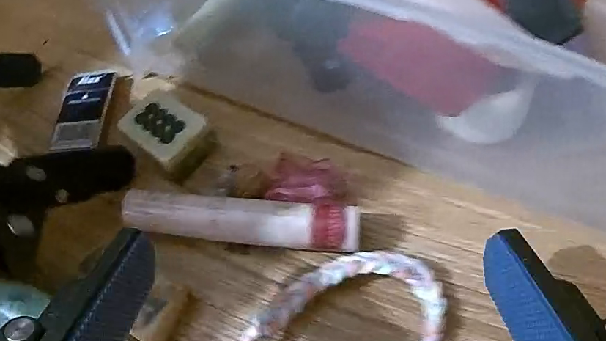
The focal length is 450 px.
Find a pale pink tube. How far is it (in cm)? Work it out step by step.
Position in the image: (163, 213)
Edges: (239, 243), (242, 199)
Span in pixels = sqrt((242 - 239)^2 + (243 - 199)^2) = 44 px
Actual span: about 1.5 cm
Distance from the camera = focal length * actual span / span in pixels = 450 * 1.5 / 44 = 15.3 cm
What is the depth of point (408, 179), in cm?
16.5
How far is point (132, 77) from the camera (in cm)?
21.3
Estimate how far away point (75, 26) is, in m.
0.248
